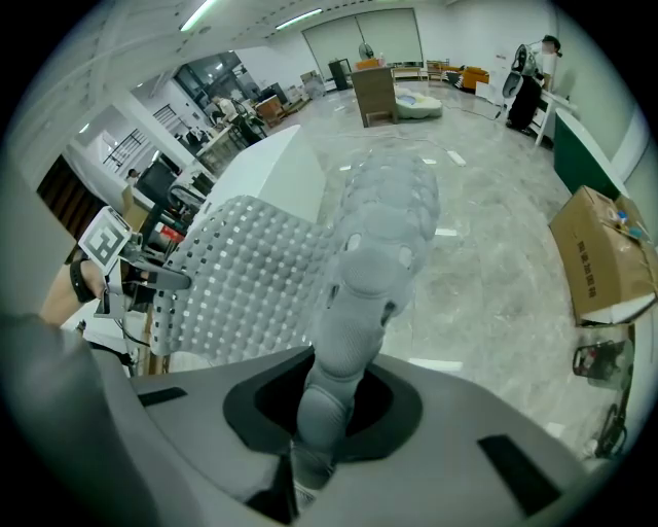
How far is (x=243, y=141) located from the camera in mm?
2563

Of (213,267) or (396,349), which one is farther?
(396,349)

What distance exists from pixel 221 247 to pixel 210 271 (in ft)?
0.16

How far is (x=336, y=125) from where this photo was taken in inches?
80.16

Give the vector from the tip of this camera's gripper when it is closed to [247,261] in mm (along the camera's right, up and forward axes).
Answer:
(-145, 68, 171)

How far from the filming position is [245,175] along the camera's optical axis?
83.9 centimetres

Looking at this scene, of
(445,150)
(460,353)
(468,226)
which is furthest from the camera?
(445,150)

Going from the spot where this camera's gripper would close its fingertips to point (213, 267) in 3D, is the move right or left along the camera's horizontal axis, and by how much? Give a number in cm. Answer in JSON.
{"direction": "left", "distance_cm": 20.1}

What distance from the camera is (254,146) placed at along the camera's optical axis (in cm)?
110.7

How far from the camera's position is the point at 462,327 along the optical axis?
609 mm

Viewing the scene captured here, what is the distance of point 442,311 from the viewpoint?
2.230 ft

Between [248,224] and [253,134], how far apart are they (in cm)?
387.4

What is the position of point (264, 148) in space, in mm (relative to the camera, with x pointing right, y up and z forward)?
(-464, 906, 947)

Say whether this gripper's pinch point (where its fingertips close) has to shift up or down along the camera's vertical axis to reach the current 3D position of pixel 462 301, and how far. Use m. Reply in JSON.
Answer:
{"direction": "down", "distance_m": 0.112}

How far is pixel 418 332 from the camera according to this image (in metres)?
0.69

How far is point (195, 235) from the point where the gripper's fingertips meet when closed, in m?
0.29

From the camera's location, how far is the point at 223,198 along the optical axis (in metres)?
0.83

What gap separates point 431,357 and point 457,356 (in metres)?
0.14

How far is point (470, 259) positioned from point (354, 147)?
1.67 metres

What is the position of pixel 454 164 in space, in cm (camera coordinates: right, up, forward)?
(113.4, 93.2, 98.2)

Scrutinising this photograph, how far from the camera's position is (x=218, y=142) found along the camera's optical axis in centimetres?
201.7

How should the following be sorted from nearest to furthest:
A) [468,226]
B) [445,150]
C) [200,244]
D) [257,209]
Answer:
[200,244] → [257,209] → [468,226] → [445,150]

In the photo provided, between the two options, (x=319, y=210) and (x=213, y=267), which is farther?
(x=319, y=210)

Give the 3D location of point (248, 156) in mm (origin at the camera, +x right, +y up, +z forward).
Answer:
(-635, 914, 1019)

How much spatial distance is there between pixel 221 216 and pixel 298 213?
78.7 centimetres

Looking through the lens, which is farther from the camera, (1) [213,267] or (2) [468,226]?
(2) [468,226]

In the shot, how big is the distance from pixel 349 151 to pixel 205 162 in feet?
9.06
